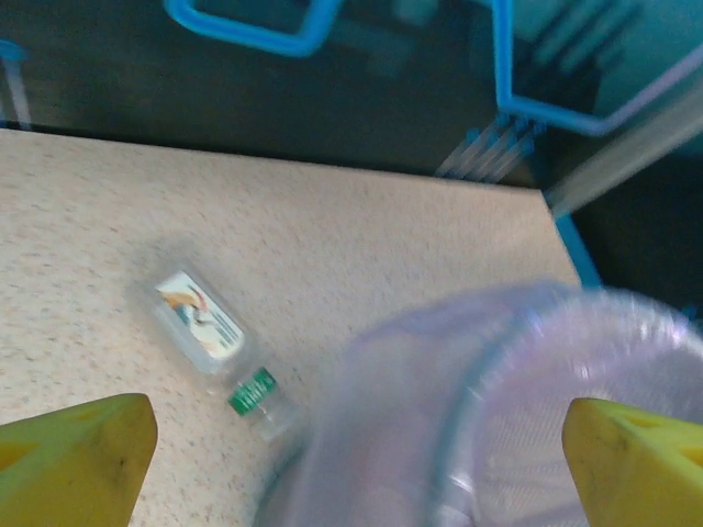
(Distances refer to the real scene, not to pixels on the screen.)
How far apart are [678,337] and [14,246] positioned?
1.551ft

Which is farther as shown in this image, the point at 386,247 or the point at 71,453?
the point at 386,247

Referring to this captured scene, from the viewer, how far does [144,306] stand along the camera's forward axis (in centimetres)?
37.8

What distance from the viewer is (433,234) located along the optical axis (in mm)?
581

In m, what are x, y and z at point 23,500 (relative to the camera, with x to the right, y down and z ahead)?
(-0.046, 0.033, 0.059)

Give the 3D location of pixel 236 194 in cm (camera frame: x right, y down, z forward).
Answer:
(-12.7, -7.5, 47.2)

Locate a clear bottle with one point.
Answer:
(210, 329)

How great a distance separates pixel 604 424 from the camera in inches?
3.08

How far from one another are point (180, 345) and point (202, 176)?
0.620 feet

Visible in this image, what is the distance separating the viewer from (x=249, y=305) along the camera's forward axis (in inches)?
16.60

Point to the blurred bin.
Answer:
(505, 416)

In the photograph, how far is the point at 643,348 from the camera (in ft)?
0.725

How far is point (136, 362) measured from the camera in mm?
355

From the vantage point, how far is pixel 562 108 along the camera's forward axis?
0.560 meters

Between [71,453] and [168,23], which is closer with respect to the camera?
[71,453]

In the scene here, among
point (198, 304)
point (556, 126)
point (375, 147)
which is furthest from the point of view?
point (556, 126)

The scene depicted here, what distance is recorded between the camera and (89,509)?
0.240ft

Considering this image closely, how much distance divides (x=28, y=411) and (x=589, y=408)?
0.372 metres

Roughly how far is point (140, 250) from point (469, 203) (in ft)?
1.497
